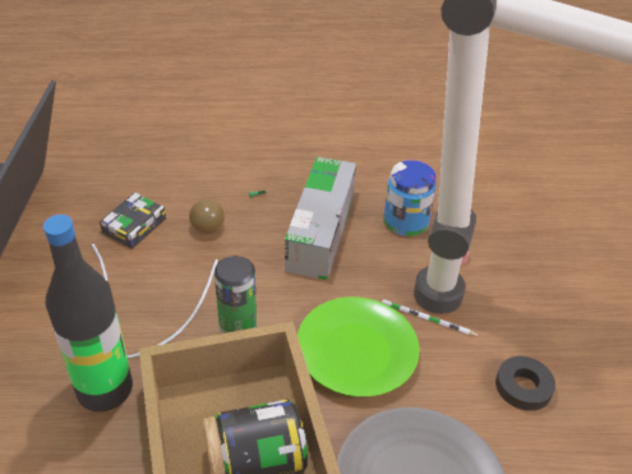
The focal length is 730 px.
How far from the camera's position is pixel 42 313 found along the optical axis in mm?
1044

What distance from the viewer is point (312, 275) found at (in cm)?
111.1

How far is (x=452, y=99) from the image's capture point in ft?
2.768

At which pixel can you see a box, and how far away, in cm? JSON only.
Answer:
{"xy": [133, 220], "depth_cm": 114.8}

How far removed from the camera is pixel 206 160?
1.302 meters

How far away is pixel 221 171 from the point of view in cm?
128.1

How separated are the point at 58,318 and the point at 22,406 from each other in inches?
8.09

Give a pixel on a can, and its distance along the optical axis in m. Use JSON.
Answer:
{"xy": [235, 294], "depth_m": 0.936}

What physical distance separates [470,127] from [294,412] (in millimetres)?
385

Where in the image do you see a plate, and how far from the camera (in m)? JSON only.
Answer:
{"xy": [358, 346], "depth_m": 1.024}

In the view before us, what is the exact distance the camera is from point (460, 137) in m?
0.873

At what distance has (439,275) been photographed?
1037 millimetres

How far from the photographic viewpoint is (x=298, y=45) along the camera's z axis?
5.209ft

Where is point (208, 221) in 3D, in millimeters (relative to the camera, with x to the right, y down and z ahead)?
(-167, -24, 1133)

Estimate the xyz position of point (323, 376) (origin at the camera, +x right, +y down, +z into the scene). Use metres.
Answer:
(0.009, 0.182, 0.974)
